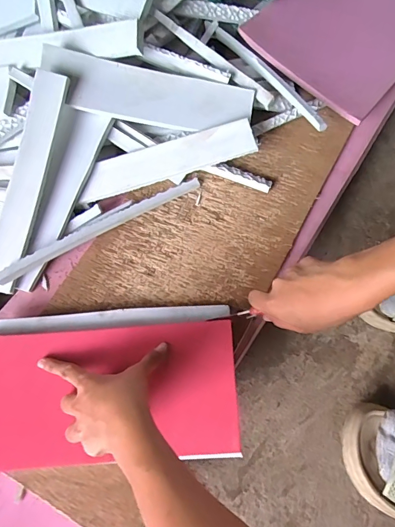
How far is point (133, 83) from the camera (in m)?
0.504
